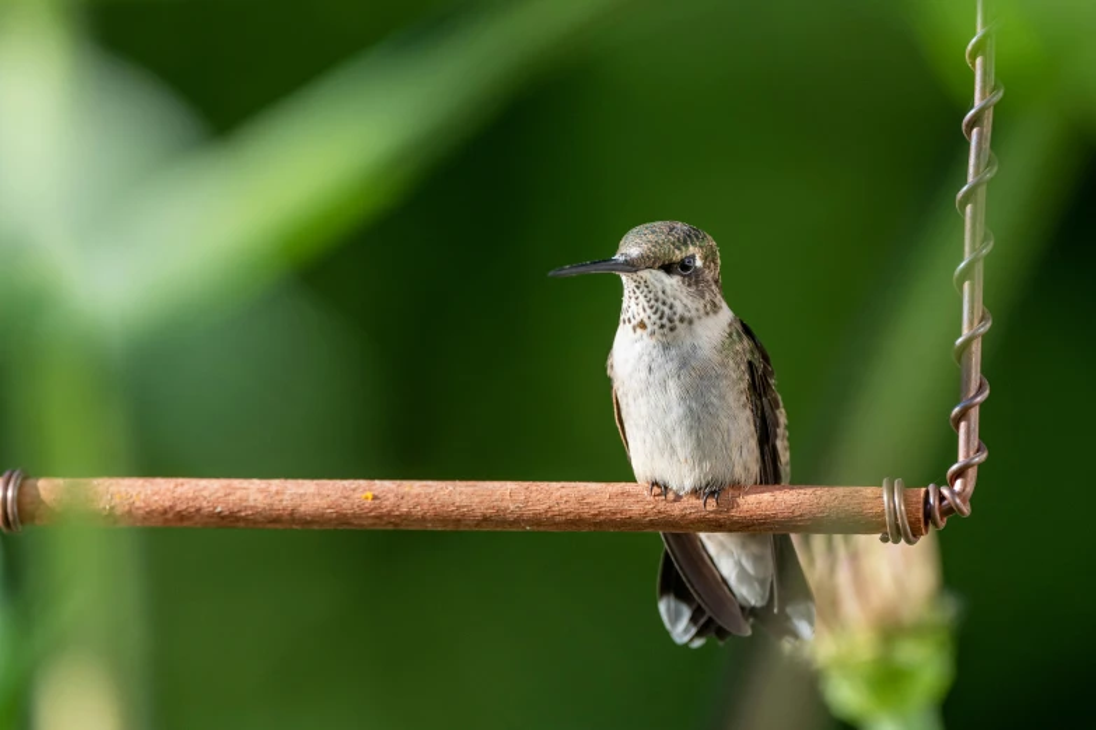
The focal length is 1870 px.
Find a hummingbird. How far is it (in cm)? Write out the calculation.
Position in the image: (701, 431)
Edge pixels: (651, 225), (748, 632)
Span in pixels = √((748 - 651)² + (632 - 225)²) = 418 px
Real span ≈ 8.0 cm
Depth = focal length × real span / span in pixels = 1870 × 8.0 / 418 = 35.8 cm
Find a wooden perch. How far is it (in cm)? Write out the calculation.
Position in the image: (455, 505)
Edge pixels: (7, 498), (917, 512)
Span in pixels = √((917 - 7)² + (512 - 498)²) = 910 px
Real span ≈ 13.9 cm
Depth = focal length × real span / span in pixels = 1870 × 13.9 / 910 = 28.6 cm
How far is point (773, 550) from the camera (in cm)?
37.7
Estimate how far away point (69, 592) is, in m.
0.395
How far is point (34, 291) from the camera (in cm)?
39.2
